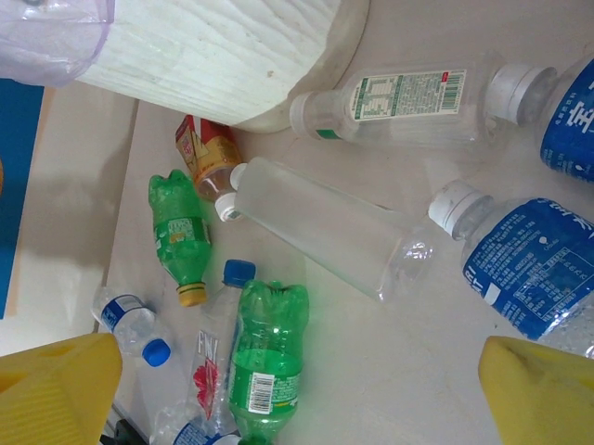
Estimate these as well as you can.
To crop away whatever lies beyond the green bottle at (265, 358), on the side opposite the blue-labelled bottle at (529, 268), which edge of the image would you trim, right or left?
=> left
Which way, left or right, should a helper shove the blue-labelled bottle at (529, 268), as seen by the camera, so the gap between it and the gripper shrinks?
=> left
